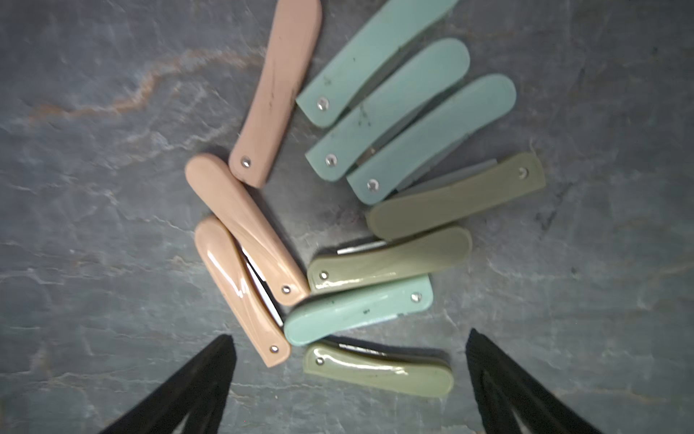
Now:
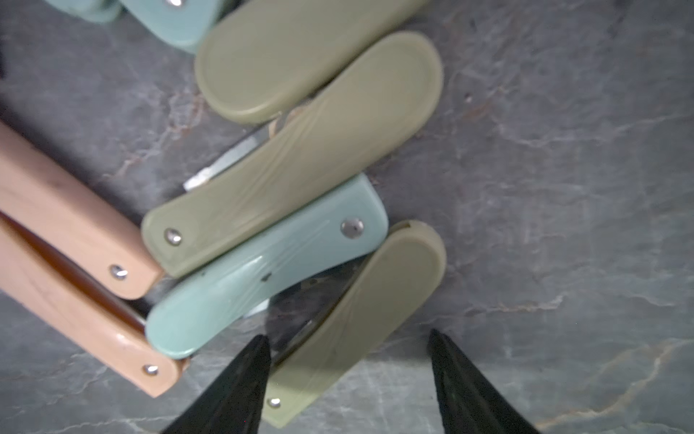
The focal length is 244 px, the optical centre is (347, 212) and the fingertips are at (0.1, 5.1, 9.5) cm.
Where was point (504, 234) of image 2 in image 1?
[483, 313]
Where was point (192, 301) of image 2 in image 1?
[321, 314]
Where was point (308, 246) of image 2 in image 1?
[393, 301]
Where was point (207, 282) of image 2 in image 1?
[334, 307]
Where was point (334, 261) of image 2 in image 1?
[403, 311]
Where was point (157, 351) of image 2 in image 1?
[285, 338]
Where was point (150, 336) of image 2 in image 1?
[286, 329]
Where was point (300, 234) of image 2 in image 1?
[390, 294]
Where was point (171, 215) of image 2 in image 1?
[327, 266]
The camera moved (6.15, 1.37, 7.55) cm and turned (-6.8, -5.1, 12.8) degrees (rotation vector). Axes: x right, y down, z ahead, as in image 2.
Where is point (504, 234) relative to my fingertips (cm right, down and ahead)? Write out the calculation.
Same point in image 1: (483, 313)
Lens distortion: small
Without the rotation = (483, 313) rotated by (6.8, 5.1, -12.8) degrees = (524, 250)
Parallax in x = 524 - 504 = 20 px
Pixels from centre = 524 - 347 = 177 px
Depth = (focal length * move right - pixels from centre * move ahead) / parallax = (244 * 6.15 - 177 * 7.55) / 20 = (1500.6 - 1336.35) / 20 = 164.25 / 20 = 8.2 cm
Right of the camera = (x - centre x) * depth / focal length = (504 - 347) * 8.2 / 244 = 5.3 cm
Down from the camera = (y - centre y) * depth / focal length = (234 - 212) * 8.2 / 244 = 0.7 cm
From the fingertips = (right, down, depth) - fingertips = (5.3, 0.7, 8.2) - (0.1, 5.1, 9.5) = (5.2, -4.4, -1.3) cm
Would the fingertips close on that exact spot? no
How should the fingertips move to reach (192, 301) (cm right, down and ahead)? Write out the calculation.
Same point in image 1: (321, 314)
Lens distortion: small
Without the rotation = (321, 314) rotated by (6.8, 5.1, -12.8) degrees = (362, 282)
Parallax in x = 362 - 192 = 170 px
Pixels from centre = 362 - 347 = 15 px
Depth = (focal length * move right - pixels from centre * move ahead) / parallax = (244 * 6.15 - 15 * 7.55) / 170 = (1500.6 - 113.25) / 170 = 1387.35 / 170 = 8.2 cm
Right of the camera: about -5.2 cm
Down from the camera: about 2.8 cm
From the fingertips = (right, down, depth) - fingertips = (-5.2, 2.8, 8.2) - (0.1, 5.1, 9.5) = (-5.3, -2.3, -1.3) cm
Would the fingertips close on that exact spot? no
